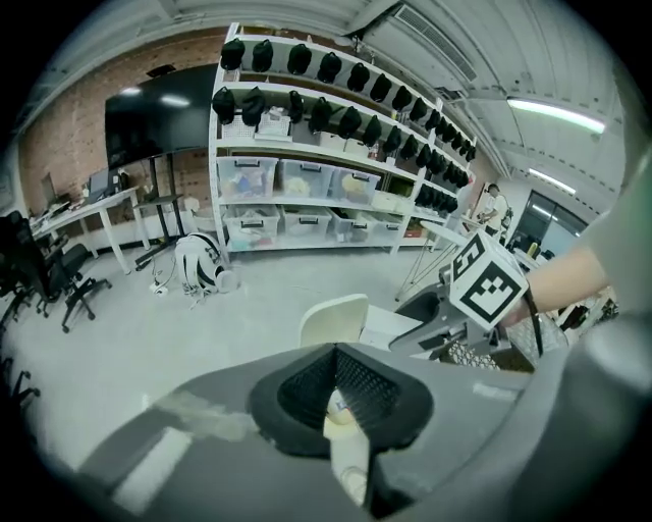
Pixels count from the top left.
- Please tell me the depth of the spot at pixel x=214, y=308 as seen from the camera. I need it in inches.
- approx. 35.6 in
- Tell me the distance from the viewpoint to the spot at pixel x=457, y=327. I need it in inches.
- approx. 6.1 in
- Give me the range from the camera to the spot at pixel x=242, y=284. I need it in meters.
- approx. 1.135 m
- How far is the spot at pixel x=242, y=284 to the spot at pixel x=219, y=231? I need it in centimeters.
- approx. 49.2 cm
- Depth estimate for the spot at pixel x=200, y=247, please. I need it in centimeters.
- approx. 83.2 cm
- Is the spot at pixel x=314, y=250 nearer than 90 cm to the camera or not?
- no
